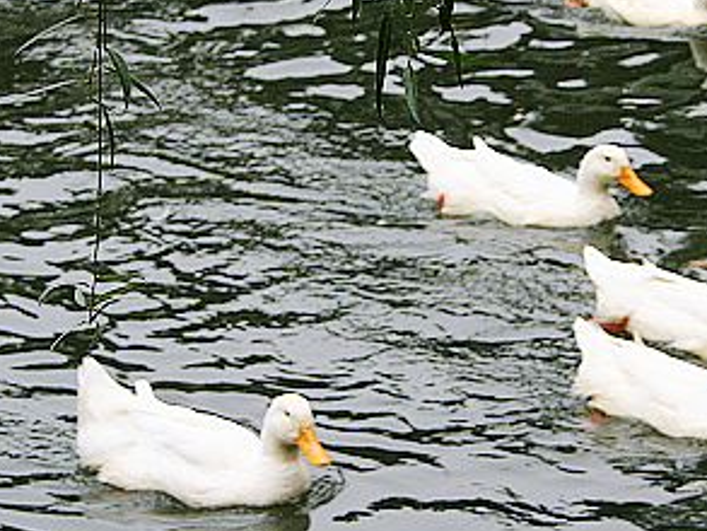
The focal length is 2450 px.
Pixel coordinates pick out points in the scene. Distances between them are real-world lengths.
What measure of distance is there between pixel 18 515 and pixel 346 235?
199 centimetres

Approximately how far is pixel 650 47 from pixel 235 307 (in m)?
2.82

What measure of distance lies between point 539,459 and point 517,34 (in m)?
3.47

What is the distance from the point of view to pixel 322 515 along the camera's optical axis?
6.30 metres

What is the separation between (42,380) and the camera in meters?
6.95

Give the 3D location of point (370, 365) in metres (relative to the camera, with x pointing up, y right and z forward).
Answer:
(-0.29, 0.05, 7.01)

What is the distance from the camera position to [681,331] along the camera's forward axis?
7200 mm

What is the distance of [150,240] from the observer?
7.81m

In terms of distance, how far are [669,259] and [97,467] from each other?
2.22 meters

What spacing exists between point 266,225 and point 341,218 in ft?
0.86

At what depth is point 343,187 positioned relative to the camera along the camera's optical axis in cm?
823

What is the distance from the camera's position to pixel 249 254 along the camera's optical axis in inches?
303

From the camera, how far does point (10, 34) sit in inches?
381

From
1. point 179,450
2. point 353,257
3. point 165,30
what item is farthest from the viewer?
point 165,30

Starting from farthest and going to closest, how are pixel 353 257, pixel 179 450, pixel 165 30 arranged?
pixel 165 30 > pixel 353 257 > pixel 179 450

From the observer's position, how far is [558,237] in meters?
8.00

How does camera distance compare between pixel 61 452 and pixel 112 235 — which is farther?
pixel 112 235

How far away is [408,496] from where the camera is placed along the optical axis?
20.6 feet

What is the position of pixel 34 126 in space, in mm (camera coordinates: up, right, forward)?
(495, -1134, 8792)

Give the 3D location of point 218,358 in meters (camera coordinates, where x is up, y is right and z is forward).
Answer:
(-0.27, -0.39, 7.11)

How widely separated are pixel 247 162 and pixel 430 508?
2440mm

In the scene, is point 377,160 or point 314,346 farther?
point 377,160
